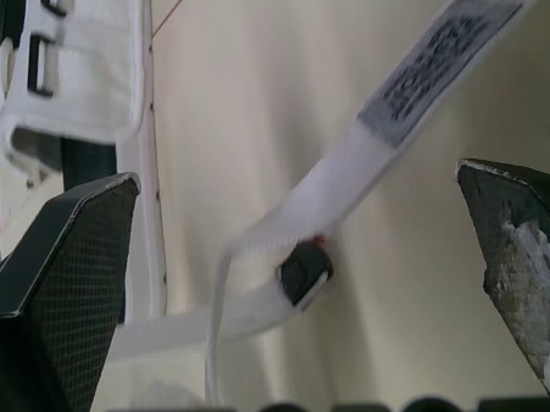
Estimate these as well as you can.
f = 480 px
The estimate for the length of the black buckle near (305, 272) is 0.02 meters.
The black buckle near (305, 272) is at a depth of 0.14 meters.
